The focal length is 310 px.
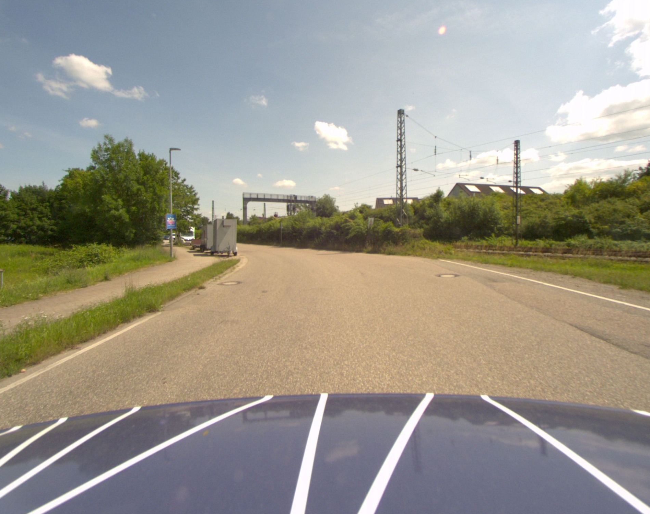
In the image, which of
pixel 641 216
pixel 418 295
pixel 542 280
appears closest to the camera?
pixel 418 295

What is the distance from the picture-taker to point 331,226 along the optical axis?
1144 inches

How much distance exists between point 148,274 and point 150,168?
55.9 ft

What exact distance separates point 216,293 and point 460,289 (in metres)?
7.02

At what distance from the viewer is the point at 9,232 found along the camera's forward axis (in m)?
39.0

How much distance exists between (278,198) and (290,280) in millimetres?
54797

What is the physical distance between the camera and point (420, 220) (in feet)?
166

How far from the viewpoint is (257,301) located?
8.00 m

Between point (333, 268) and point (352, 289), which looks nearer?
point (352, 289)

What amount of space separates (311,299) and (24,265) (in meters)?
24.0

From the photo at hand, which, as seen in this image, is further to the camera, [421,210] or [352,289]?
[421,210]

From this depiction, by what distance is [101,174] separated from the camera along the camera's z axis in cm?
2371

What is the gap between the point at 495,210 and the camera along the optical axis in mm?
37818

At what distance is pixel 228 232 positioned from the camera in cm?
2188

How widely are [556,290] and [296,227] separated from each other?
93.6 ft

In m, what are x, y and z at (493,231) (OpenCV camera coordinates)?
(20.76, -3.20, 38.55)

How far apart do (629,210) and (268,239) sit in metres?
37.9

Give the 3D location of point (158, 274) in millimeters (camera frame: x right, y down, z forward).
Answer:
(-7163, 724, 13463)

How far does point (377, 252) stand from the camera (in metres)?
21.4

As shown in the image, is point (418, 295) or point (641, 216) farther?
point (641, 216)

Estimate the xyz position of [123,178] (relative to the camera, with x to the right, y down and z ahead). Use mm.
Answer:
(-15947, -6219, 24295)

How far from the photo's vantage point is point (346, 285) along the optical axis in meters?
9.93

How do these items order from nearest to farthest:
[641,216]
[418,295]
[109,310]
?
1. [109,310]
2. [418,295]
3. [641,216]
